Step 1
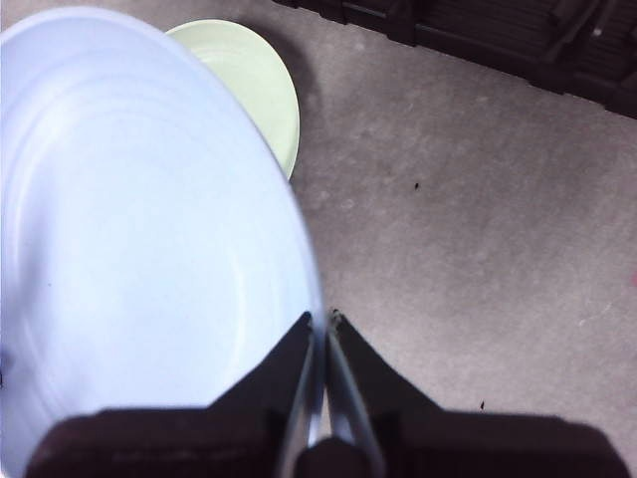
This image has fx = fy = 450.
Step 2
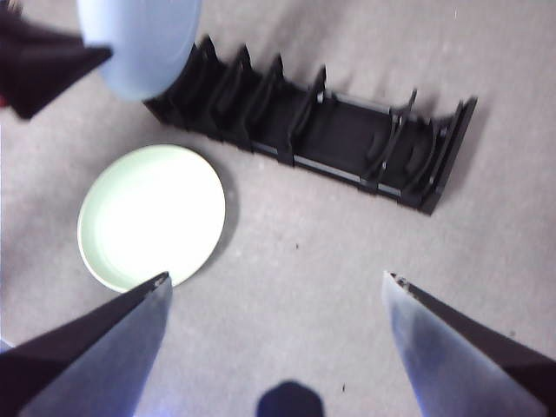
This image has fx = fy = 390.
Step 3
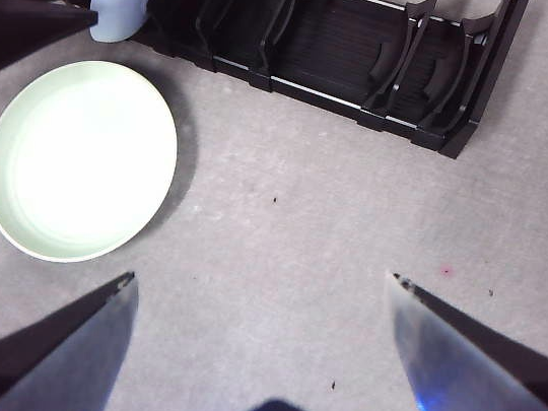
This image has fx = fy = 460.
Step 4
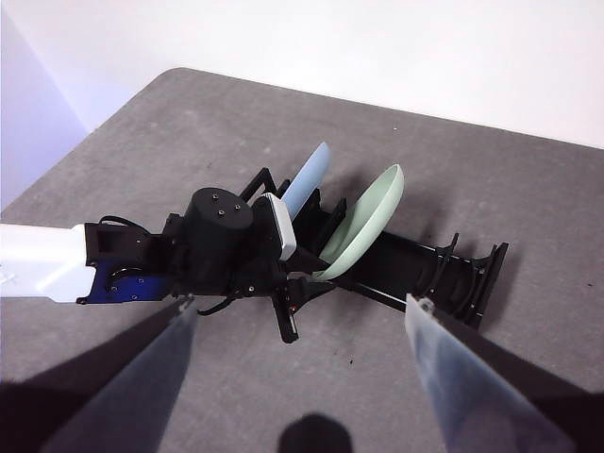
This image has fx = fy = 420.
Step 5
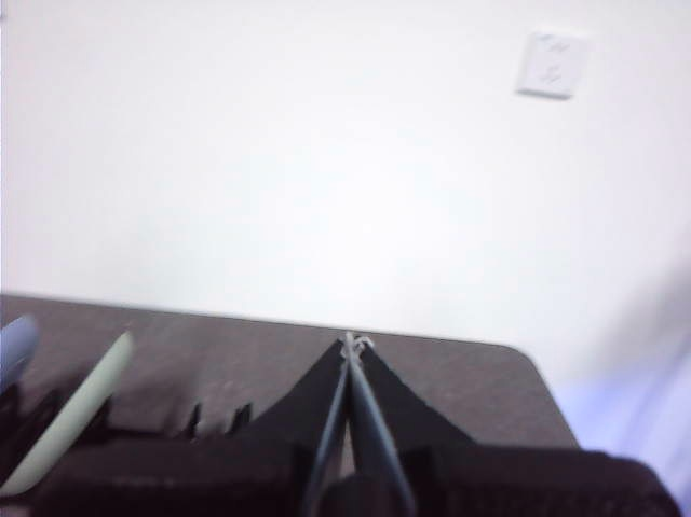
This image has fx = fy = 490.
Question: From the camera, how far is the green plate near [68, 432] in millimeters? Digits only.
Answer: 472

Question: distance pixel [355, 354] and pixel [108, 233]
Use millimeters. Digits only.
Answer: 869

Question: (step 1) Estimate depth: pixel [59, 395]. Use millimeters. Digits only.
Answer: 204

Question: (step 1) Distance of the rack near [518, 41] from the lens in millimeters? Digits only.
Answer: 315

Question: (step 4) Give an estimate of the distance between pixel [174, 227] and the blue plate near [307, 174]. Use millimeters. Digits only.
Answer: 224

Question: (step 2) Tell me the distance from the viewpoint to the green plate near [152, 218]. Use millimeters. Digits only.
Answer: 529

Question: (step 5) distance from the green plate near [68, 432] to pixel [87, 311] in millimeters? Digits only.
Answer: 456

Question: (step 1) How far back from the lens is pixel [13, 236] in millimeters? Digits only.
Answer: 202

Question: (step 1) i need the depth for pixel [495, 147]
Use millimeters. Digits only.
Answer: 327

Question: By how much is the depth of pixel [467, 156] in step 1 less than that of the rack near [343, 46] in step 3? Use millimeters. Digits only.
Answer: 98

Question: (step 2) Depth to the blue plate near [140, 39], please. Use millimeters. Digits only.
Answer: 351

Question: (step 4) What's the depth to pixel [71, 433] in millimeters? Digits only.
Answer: 70

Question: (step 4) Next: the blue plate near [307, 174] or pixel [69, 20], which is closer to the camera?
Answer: blue plate near [307, 174]

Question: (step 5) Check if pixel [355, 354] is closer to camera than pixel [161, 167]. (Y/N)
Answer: Y

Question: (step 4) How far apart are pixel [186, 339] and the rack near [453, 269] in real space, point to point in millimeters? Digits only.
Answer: 566

